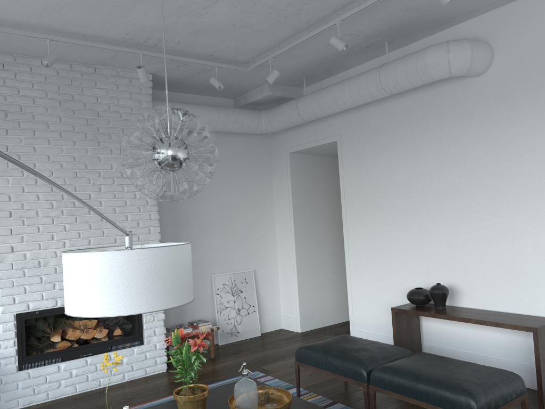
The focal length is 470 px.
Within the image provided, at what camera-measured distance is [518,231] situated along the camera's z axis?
13.0ft

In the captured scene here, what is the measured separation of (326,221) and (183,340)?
4.31 m

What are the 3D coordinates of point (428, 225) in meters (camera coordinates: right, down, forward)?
(1.55, 0.21, 4.69)

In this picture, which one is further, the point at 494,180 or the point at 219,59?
the point at 219,59

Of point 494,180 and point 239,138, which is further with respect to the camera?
point 239,138

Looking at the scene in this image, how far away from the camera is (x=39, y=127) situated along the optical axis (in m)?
4.45

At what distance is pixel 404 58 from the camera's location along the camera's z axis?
14.3 ft

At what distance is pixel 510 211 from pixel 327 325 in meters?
3.35

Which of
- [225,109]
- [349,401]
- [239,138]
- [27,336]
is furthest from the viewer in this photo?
[239,138]

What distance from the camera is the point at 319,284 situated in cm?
662

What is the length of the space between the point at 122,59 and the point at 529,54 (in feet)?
12.1

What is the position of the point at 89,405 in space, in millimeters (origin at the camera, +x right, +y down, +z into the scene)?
(-1619, 1780, 4181)

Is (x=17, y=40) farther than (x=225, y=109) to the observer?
No

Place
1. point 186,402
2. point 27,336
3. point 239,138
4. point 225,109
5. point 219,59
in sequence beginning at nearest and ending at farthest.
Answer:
point 186,402, point 27,336, point 219,59, point 225,109, point 239,138

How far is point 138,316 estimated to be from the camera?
490 cm

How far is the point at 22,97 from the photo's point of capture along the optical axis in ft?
14.4

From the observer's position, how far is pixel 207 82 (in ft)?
18.5

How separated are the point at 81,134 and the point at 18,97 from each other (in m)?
0.62

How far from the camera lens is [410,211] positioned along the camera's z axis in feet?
15.9

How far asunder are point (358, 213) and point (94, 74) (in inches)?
126

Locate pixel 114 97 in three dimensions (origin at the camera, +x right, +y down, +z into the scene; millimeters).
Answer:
(-1646, -1115, 4906)

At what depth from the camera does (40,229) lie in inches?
173

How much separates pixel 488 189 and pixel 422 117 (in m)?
0.99
